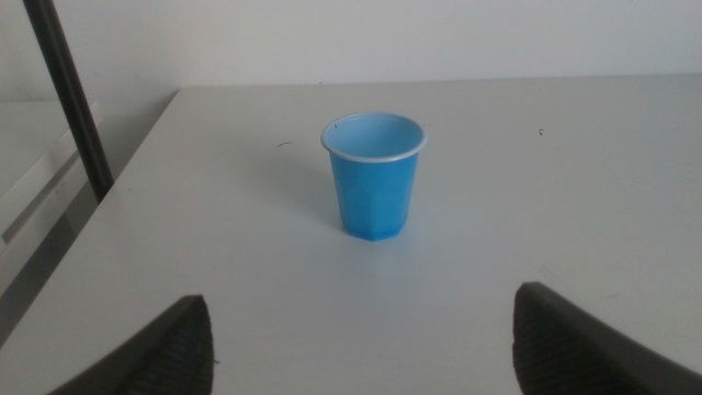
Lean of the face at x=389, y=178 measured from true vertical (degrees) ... 9
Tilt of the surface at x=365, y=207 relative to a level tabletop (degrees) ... 78
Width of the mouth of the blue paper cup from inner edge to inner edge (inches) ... 2.6
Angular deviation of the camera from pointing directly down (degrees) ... 56
